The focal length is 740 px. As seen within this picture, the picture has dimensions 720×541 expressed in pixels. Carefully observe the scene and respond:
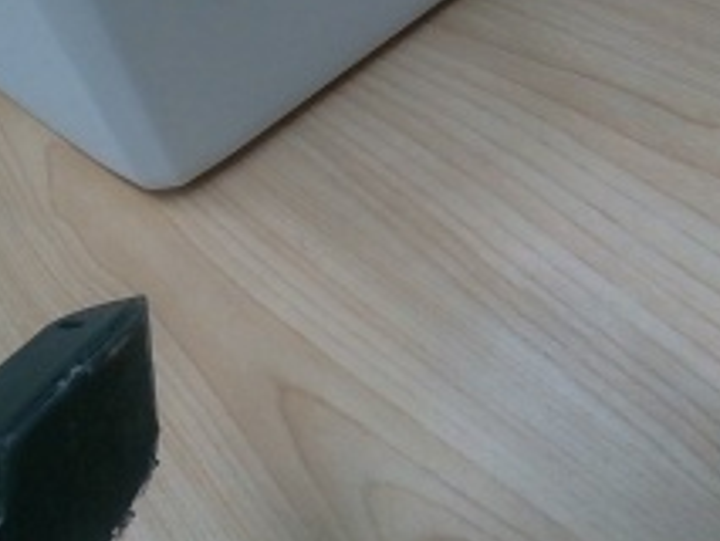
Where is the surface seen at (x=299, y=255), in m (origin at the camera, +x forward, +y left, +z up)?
(0.186, 0.015, 0.004)

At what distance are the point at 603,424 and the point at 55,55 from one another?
146 millimetres

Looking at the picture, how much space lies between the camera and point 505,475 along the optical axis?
13.9cm

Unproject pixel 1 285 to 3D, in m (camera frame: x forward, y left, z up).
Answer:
(0.197, 0.096, -0.004)

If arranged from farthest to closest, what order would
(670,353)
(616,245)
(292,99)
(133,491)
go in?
1. (292,99)
2. (616,245)
3. (670,353)
4. (133,491)

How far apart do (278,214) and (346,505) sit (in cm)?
8.5

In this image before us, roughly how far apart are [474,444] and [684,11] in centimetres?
15.9

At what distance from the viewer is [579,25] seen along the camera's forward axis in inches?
9.04

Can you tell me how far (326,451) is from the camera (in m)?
0.148

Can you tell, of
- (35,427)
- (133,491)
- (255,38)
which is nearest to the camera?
(35,427)

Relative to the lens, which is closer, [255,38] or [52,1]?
[52,1]

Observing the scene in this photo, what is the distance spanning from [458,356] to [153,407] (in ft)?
0.259

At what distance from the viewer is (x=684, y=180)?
0.592ft

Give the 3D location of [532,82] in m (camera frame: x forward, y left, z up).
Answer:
(0.215, -0.050, 0.054)

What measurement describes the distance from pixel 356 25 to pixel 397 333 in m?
0.100

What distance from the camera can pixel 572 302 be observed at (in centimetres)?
16.2

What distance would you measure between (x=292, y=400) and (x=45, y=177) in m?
0.119

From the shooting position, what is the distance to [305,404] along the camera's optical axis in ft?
0.515

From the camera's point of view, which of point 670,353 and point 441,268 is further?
point 441,268

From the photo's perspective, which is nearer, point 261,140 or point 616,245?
point 616,245

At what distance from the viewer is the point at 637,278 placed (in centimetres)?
16.3

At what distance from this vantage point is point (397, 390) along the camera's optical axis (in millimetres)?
155

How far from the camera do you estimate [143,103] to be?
180 mm
